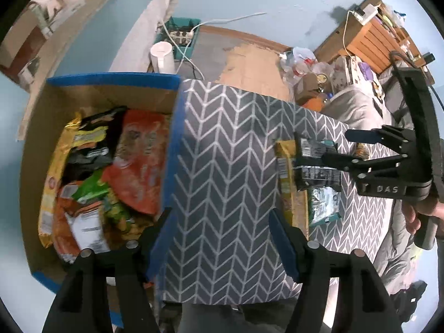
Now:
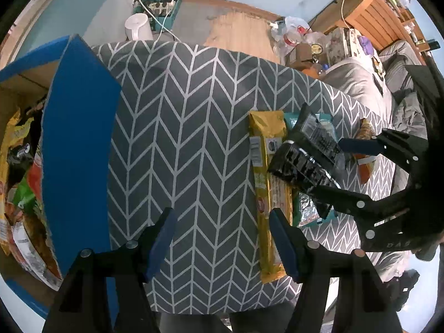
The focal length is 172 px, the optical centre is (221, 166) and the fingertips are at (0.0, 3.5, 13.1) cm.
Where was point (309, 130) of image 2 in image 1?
[317, 153]
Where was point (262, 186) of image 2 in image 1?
[287, 191]
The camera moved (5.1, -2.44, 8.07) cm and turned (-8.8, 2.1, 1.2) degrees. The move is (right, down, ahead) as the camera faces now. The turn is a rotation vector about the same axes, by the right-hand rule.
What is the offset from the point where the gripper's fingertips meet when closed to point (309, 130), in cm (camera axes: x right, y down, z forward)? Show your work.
Match in image 1: (317, 153)
Lens distortion: too large to triangulate
Depth by eye ≈ 15.4 cm
Right of the camera ≈ 8.8 cm
Down from the camera ≈ -3.6 cm
Offset = (right, down, depth) - fingertips = (8.8, -3.6, 15.4) - (0.0, 3.5, 13.1) = (8.8, -7.1, 2.3) cm
Would the fingertips close on that exact spot? no
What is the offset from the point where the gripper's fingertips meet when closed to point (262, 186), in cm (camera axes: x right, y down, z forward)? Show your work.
Match in image 1: (287, 191)
Lens distortion: small
With the camera's turn undone = (287, 191) rotated by (8.8, -2.1, -1.2) degrees = (279, 163)
Disparity in y = 163 - 186 = -23 px
Pixels from centre = 163 - 166 = -3 px
Depth = (focal length × move down - pixels from centre × move ahead) / disparity = (172 × (-2.44) - (-3) × 8.07) / (-23) = (-419.68 - (-24.21)) / (-23) = -395.47 / (-23) = 17.2 cm
Right of the camera = (x - centre x) × depth / focal length = (262 - 221) × 17.2 / 172 = 4.1 cm
Down from the camera = (y - centre y) × depth / focal length = (186 - 166) × 17.2 / 172 = 2.0 cm
Offset = (right, down, depth) - fingertips = (4.1, 2.0, 17.2) - (0.0, 3.5, 13.1) = (4.1, -1.5, 4.1) cm
Would the fingertips close on that exact spot? no
